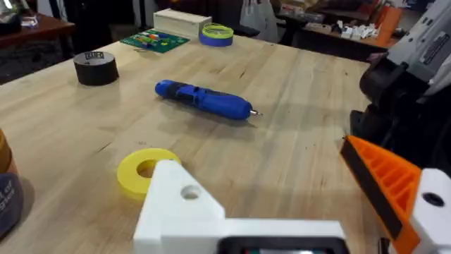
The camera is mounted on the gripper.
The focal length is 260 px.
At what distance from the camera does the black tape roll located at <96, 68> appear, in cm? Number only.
54.6
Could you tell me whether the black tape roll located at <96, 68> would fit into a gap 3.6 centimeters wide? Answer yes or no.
No
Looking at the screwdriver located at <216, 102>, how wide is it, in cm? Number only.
4.3
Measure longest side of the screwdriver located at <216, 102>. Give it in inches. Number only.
8.8
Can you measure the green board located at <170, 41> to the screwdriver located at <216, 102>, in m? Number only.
0.441
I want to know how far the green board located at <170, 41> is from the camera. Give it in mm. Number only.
830
